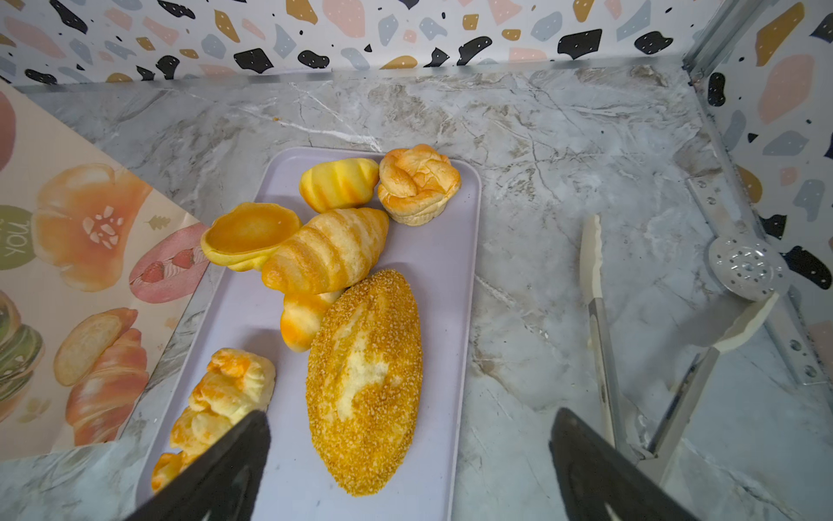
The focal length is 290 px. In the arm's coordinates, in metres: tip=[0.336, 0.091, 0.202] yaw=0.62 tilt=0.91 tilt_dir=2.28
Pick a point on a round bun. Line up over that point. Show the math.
Round bun: pixel (250, 235)
Spot straight below the gripper: (431, 412)
Gap right in the picture: about -0.173 m
Gap up in the picture: about 0.149 m
Picture right, in the arm's axes = (cos(yaw), sin(yaw)) = (cos(0.62), sin(0.62)) = (0.814, 0.581)
Picture up, in the arm's axes = (-sin(yaw), cos(yaw)) = (-0.581, 0.814)
Move = gap right * picture right + gap up * picture up = -0.173 * (0.814, 0.581) + 0.149 * (-0.581, 0.814) = (-0.227, 0.021) m
New position = tip + move = (0.336, 0.091) + (-0.227, 0.021) = (0.109, 0.112) m
Distance to move = sqrt((-0.227)^2 + 0.021^2) = 0.228 m
Lined up to begin with (within 0.02 m)? 0.228 >= 0.02, so no
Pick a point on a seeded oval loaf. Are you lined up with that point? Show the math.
Seeded oval loaf: pixel (365, 383)
Spot straight below the gripper: (431, 412)
Gap right in the picture: about -0.048 m
Gap up in the picture: about 0.019 m
Picture right, in the arm's axes = (cos(yaw), sin(yaw)) = (cos(0.62), sin(0.62)) = (0.814, 0.581)
Picture up, in the arm's axes = (-sin(yaw), cos(yaw)) = (-0.581, 0.814)
Move = gap right * picture right + gap up * picture up = -0.048 * (0.814, 0.581) + 0.019 * (-0.581, 0.814) = (-0.050, -0.012) m
New position = tip + move = (0.336, 0.091) + (-0.050, -0.012) = (0.286, 0.079) m
Distance to move = sqrt((-0.050)^2 + (-0.012)^2) = 0.051 m
Lined up (within 0.02 m)? 0.051 >= 0.02, so no
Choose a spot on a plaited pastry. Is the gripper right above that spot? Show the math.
Plaited pastry: pixel (226, 392)
Spot straight below the gripper: (431, 412)
Gap right in the picture: about -0.165 m
Gap up in the picture: about 0.016 m
Picture right, in the arm's axes = (cos(yaw), sin(yaw)) = (cos(0.62), sin(0.62)) = (0.814, 0.581)
Picture up, in the arm's axes = (-sin(yaw), cos(yaw)) = (-0.581, 0.814)
Move = gap right * picture right + gap up * picture up = -0.165 * (0.814, 0.581) + 0.016 * (-0.581, 0.814) = (-0.144, -0.083) m
New position = tip + move = (0.336, 0.091) + (-0.144, -0.083) = (0.192, 0.008) m
Distance to move = sqrt((-0.144)^2 + (-0.083)^2) = 0.166 m
Lined up (within 0.02 m)? 0.166 >= 0.02, so no
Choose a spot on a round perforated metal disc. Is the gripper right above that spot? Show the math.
Round perforated metal disc: pixel (746, 268)
Spot straight below the gripper: (431, 412)
Gap right in the picture: about 0.309 m
Gap up in the picture: about 0.116 m
Picture right, in the arm's axes = (cos(yaw), sin(yaw)) = (cos(0.62), sin(0.62)) = (0.814, 0.581)
Picture up, in the arm's axes = (-sin(yaw), cos(yaw)) = (-0.581, 0.814)
Move = gap right * picture right + gap up * picture up = 0.309 * (0.814, 0.581) + 0.116 * (-0.581, 0.814) = (0.184, 0.274) m
New position = tip + move = (0.336, 0.091) + (0.184, 0.274) = (0.520, 0.365) m
Distance to move = sqrt(0.184^2 + 0.274^2) = 0.330 m
Lined up (within 0.02 m)? 0.330 >= 0.02, so no
